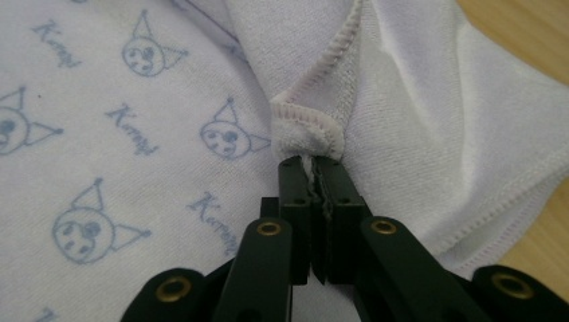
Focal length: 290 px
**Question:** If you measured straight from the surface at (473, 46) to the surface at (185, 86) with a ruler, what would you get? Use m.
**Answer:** 0.161

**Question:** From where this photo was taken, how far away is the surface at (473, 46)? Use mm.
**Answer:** 167

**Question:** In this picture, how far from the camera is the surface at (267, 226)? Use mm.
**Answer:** 72

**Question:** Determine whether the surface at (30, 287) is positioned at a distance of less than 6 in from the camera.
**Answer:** yes

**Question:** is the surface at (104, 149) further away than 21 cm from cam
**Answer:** no

